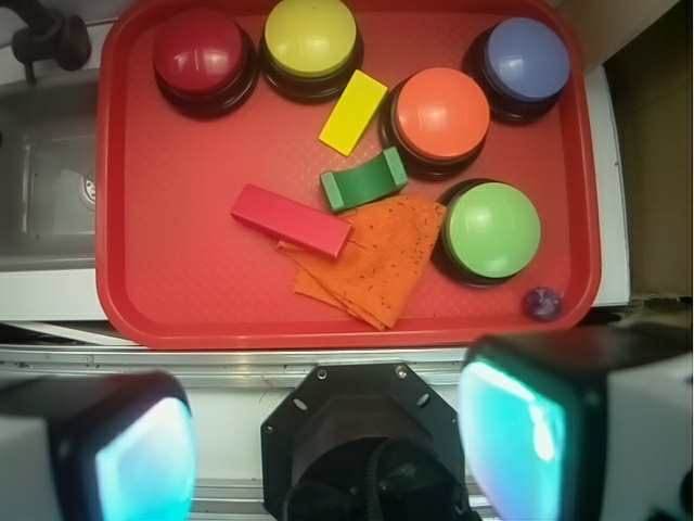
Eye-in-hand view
**Question:** The orange button @ (439, 114) is less than 30 cm from camera, true? Return a boolean.
**Answer:** true

**Question:** Distance, the orange button @ (439, 114) to the orange cloth @ (374, 266), in cm? Just the number.
**Answer:** 12.0

**Question:** Does the gap between the lens and the orange cloth @ (374, 266) exceed 60 cm? Return a boolean.
**Answer:** false

**Question:** distance from camera to the yellow button @ (311, 37), in cm? Just the number.
**Answer:** 25.6

